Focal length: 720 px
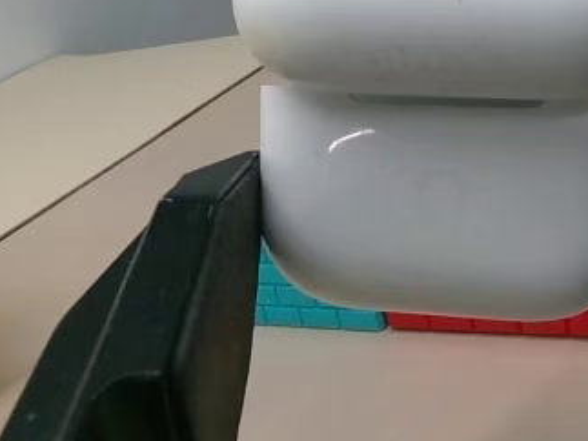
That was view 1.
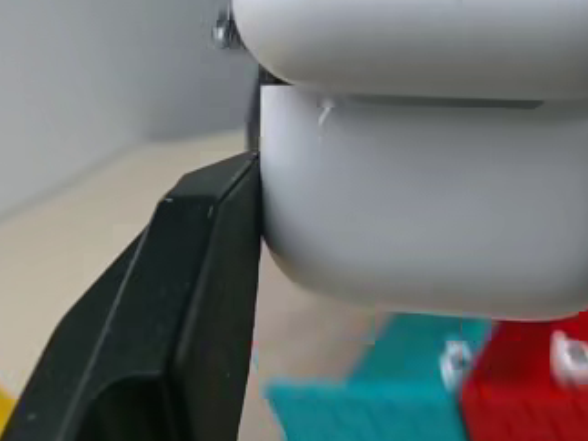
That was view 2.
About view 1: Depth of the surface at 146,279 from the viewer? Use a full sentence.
From the lens, the surface at 146,279 is about 71 millimeters away.
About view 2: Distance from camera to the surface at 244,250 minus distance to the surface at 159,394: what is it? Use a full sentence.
The camera's distance to the surface at 244,250 is greater than its distance to the surface at 159,394 by 28 millimeters.
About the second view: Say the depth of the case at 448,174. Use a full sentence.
Measured from the camera, the case at 448,174 is 86 millimeters away.
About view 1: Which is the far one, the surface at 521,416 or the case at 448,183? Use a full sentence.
Between the surface at 521,416 and the case at 448,183, the greater distance from the camera belongs to the surface at 521,416.
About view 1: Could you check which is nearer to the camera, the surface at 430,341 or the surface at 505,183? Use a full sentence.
Comparing how far the surface at 430,341 and the surface at 505,183 are from the camera, the nearer is the surface at 505,183.
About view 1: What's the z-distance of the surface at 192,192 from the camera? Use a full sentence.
Looking through the camera, the surface at 192,192 is about 86 millimeters away.
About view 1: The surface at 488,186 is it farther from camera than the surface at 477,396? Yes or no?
No
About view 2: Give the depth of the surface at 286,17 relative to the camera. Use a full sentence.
Seen from the camera, the surface at 286,17 lies at a depth of 79 millimeters.
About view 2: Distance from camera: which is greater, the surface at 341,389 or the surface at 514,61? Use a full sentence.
Between the surface at 341,389 and the surface at 514,61, the greater distance from the camera belongs to the surface at 341,389.
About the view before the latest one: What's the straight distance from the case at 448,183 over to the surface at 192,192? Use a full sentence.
The segment joining the case at 448,183 and the surface at 192,192 has a length of 30 millimeters.
